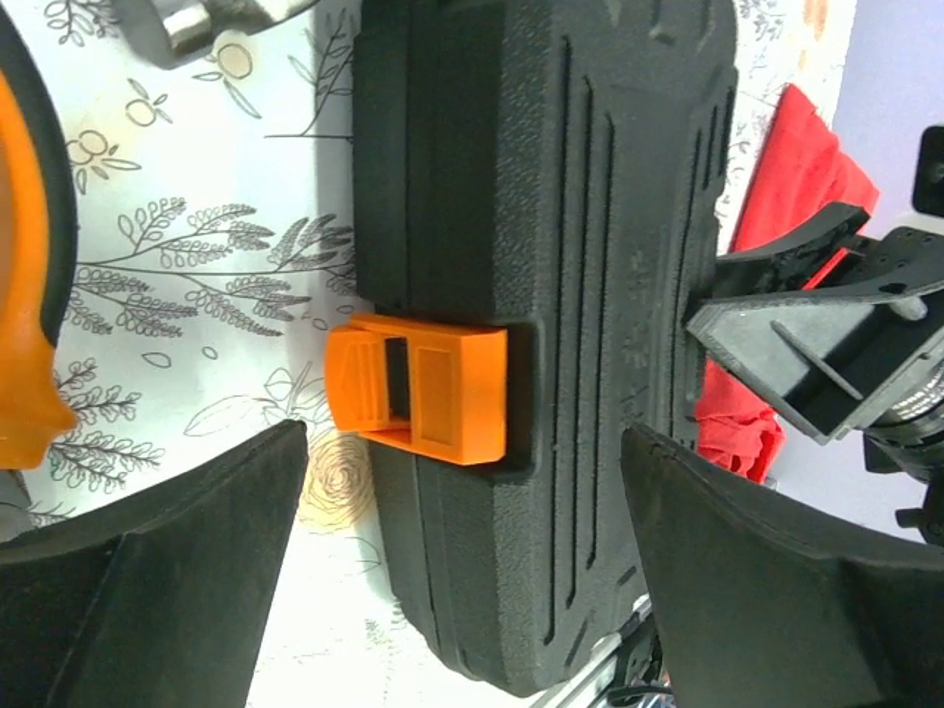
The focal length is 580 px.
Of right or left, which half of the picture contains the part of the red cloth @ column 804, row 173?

right

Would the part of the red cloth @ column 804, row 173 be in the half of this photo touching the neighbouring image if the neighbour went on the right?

yes

